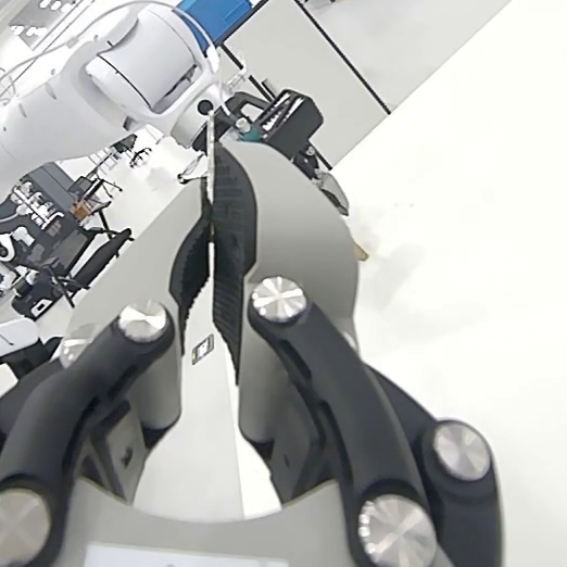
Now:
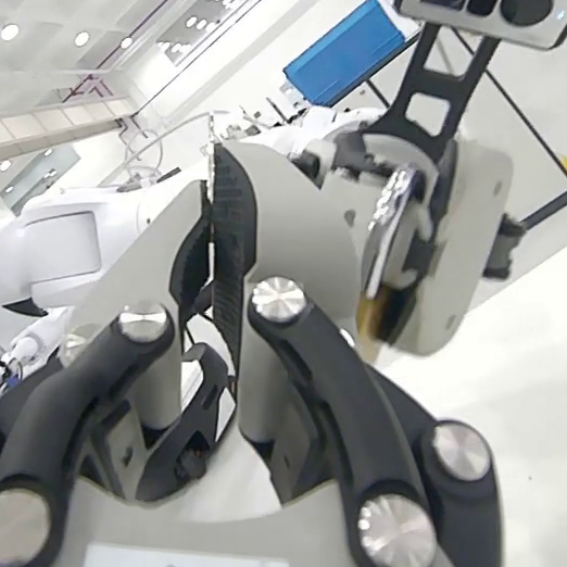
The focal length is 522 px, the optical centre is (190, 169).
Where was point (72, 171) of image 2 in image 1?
out of view
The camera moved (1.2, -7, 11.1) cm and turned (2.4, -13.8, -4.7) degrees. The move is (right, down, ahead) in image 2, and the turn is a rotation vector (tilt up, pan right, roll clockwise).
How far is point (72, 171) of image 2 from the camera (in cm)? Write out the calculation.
Same point in image 1: out of view, so can't triangulate
Depth by eye ≈ 638.3 cm
